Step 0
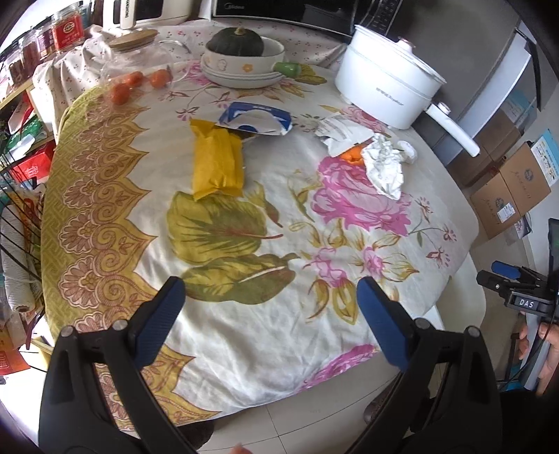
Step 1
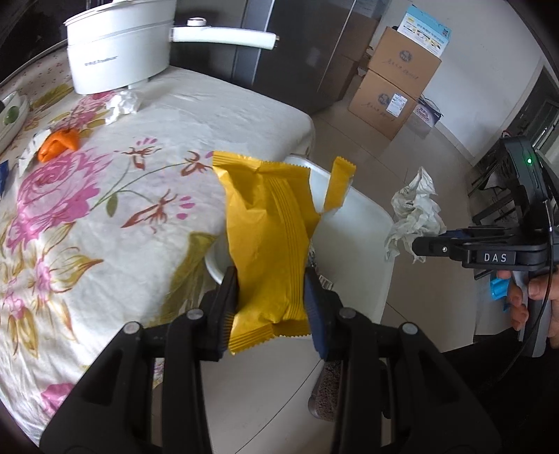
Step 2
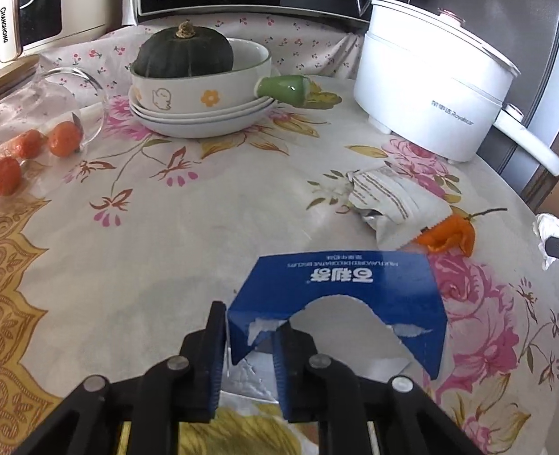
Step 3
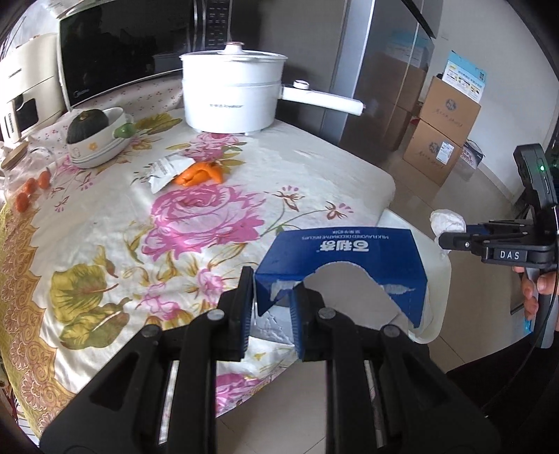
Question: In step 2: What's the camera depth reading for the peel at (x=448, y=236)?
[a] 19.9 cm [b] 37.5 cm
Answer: a

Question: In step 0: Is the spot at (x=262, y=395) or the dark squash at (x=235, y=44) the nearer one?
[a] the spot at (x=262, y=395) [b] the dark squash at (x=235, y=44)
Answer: a

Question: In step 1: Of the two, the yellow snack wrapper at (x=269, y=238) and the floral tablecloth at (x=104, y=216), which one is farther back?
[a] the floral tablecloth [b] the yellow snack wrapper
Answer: a

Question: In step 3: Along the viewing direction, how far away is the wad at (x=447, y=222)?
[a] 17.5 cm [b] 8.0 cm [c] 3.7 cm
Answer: a

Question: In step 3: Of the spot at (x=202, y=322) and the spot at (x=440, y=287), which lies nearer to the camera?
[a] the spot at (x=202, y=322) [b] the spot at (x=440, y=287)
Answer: a

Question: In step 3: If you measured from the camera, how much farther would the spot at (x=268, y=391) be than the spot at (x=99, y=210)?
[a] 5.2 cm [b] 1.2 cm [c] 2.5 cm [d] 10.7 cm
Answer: d

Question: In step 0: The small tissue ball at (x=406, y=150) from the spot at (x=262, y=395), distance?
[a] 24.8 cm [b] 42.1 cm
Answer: b

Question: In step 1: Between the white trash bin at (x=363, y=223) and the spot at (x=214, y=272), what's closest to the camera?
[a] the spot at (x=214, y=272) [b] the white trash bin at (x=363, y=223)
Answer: a

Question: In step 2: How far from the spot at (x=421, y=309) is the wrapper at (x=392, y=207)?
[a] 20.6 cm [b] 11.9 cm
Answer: b

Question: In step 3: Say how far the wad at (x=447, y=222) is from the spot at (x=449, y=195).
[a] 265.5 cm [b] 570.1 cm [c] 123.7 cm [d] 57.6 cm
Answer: c

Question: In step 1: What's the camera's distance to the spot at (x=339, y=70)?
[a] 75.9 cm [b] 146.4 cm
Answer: a

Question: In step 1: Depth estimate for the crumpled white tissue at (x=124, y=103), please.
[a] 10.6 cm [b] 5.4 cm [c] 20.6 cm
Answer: c

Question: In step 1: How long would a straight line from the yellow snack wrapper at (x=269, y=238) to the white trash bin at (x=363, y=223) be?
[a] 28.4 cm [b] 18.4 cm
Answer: a

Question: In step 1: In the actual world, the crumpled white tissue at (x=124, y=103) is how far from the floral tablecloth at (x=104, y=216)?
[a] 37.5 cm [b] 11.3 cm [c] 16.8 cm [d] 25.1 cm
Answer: c

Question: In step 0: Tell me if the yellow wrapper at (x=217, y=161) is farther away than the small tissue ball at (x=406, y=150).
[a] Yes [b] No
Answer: b

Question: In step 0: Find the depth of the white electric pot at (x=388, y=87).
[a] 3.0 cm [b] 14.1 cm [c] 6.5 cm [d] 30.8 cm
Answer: d

